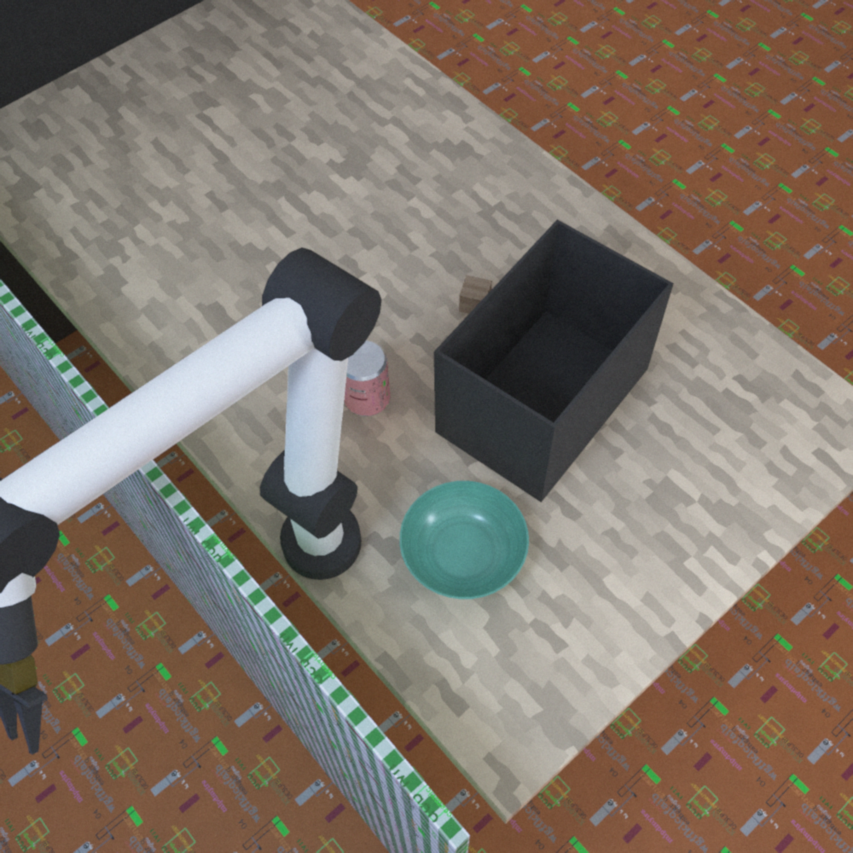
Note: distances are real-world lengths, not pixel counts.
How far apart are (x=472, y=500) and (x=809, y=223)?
161.0 cm

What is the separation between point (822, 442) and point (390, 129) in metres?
0.963

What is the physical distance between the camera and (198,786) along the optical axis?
6.476ft

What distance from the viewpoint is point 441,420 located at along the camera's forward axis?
1552 mm

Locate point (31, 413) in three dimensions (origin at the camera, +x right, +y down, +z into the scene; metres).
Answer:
(-0.925, -0.031, 2.410)

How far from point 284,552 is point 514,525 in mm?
332

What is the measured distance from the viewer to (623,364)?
4.853ft

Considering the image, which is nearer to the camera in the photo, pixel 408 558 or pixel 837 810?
pixel 408 558

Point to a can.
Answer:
(368, 380)

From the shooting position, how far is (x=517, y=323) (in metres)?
1.622

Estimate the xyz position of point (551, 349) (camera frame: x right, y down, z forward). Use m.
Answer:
(0.203, -0.125, 1.671)

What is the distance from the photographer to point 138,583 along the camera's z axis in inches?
86.14

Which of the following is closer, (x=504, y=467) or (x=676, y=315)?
(x=504, y=467)

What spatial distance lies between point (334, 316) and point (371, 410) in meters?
0.547

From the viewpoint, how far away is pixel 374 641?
56.26 inches

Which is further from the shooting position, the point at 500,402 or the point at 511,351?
the point at 511,351

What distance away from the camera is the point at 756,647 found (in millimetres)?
2095

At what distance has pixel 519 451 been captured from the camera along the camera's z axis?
1.460 m
